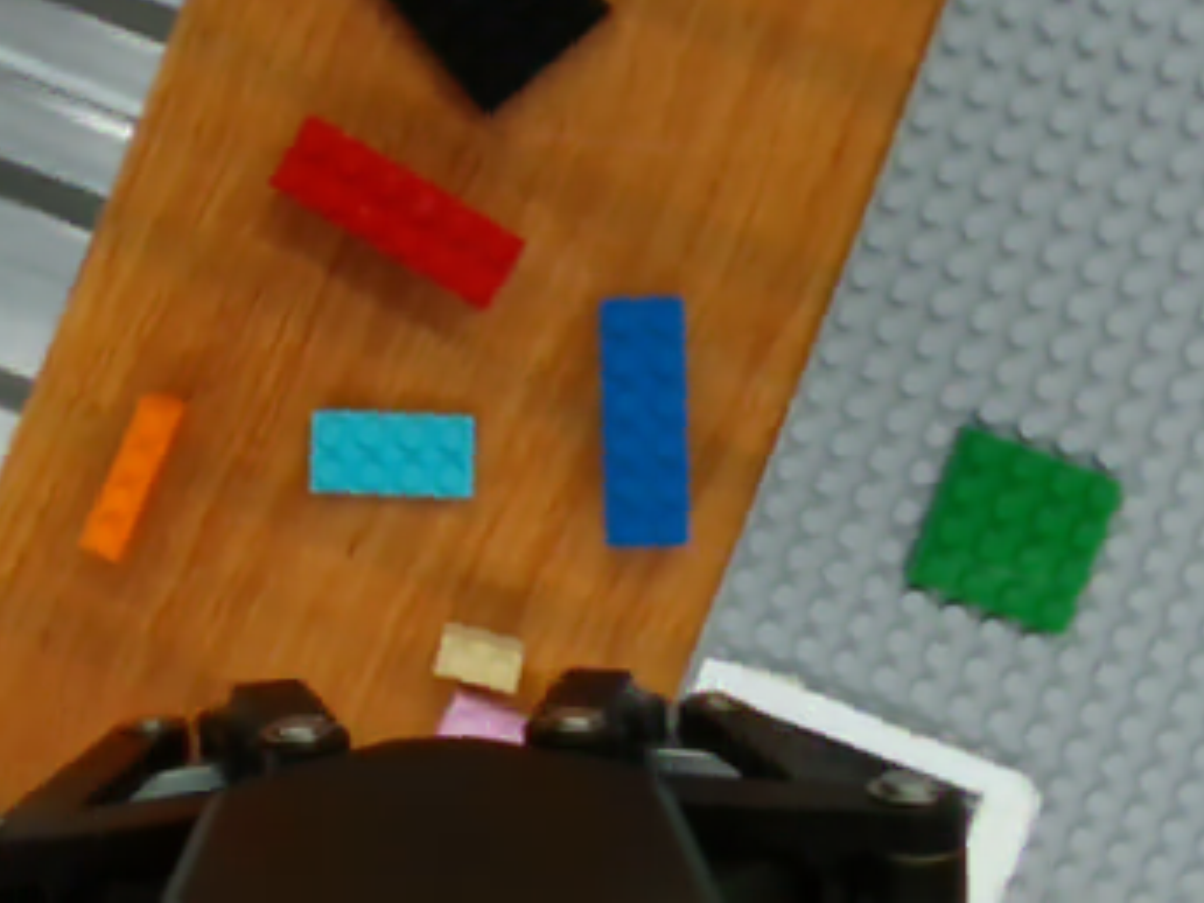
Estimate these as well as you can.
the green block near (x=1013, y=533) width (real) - 34 mm
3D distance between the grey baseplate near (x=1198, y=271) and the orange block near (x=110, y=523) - 224 mm
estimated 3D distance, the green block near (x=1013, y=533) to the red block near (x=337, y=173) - 155 mm
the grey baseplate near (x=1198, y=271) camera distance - 318 mm
